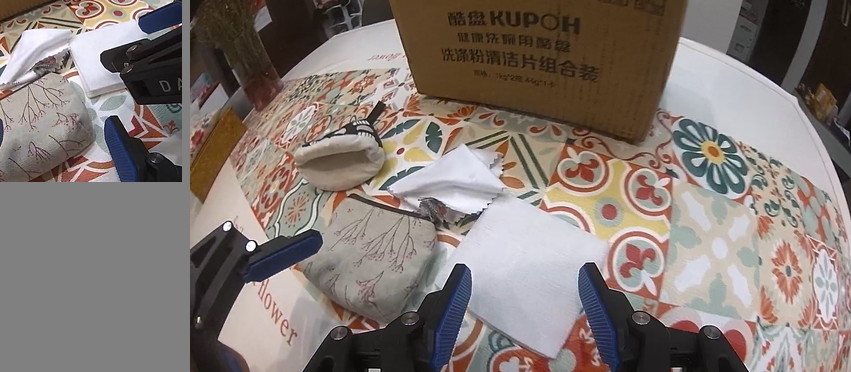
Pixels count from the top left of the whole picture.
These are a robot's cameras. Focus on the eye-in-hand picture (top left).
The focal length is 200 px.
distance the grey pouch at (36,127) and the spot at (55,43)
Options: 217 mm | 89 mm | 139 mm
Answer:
89 mm
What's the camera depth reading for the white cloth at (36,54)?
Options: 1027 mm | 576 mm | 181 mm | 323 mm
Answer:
181 mm
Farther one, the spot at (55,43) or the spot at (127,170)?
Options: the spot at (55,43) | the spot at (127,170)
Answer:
the spot at (55,43)
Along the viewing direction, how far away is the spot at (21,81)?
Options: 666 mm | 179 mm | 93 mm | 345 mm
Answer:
179 mm
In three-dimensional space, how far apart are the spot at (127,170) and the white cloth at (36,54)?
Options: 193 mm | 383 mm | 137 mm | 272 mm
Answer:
137 mm
